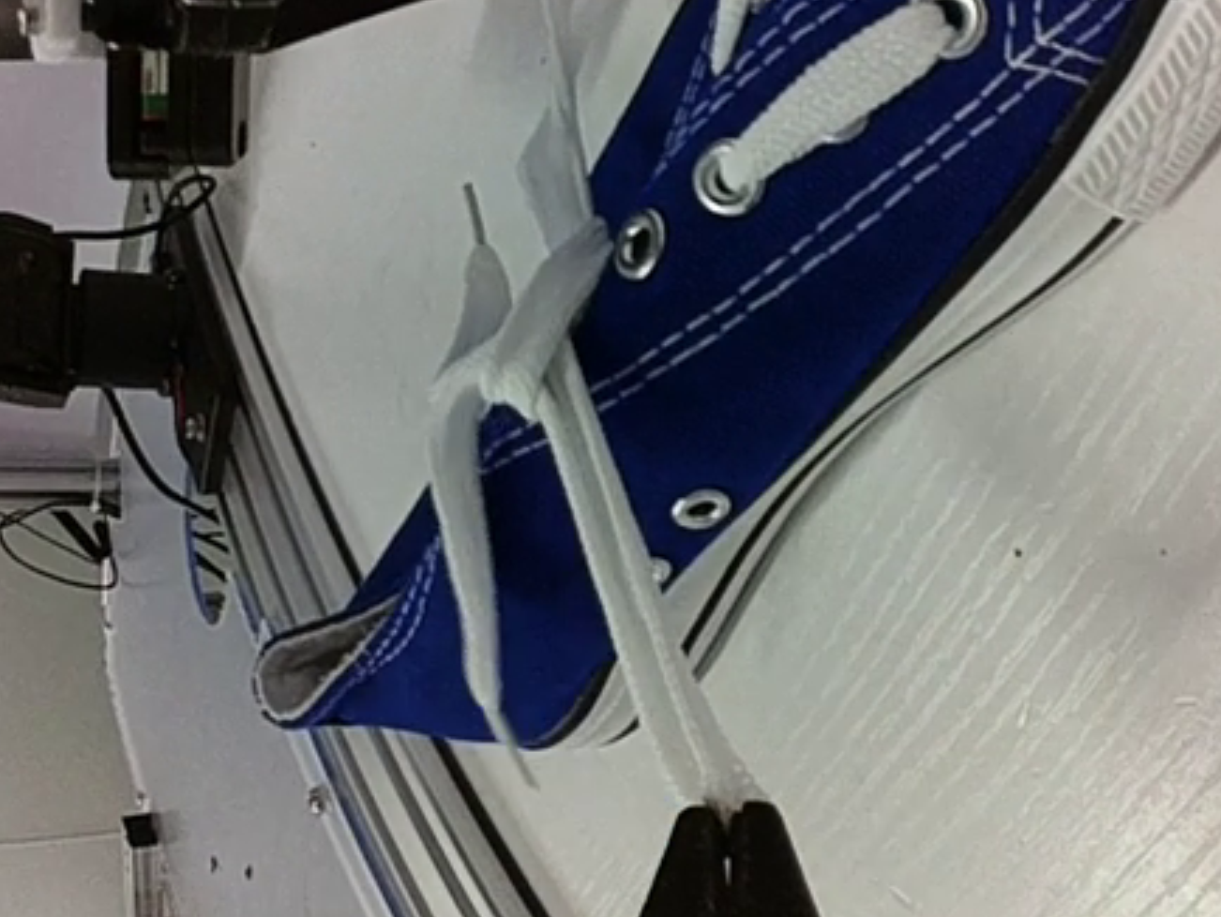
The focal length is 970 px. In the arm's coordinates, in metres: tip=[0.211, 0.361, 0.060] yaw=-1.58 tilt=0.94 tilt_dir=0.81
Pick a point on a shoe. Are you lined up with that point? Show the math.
Shoe: pixel (969, 35)
Going straight down, the gripper lands at: (1040, 711)
Error right in the picture ~ 0.018 m (measured parallel to the ground, though from here the point appears left of the landing spot)
Error up in the picture ~ 0.087 m
Picture right, in the arm's axes = (cos(yaw), sin(yaw)) = (cos(-1.58), sin(-1.58)) = (-0.009, -1.000)
Picture up, in the arm's axes = (-sin(yaw), cos(yaw)) = (1.000, -0.009)
Move = error right * picture right + error up * picture up = 0.018 * (-0.009, -1.000) + 0.087 * (1.000, -0.009) = (0.087, -0.019) m
Goal = tip + move = (0.211, 0.361) + (0.087, -0.019) = (0.298, 0.342) m
Length of the move = sqrt(0.087**2 + (-0.019)**2) = 0.089 m
Lined up (within 0.02 m)? 0.089 >= 0.02, so no
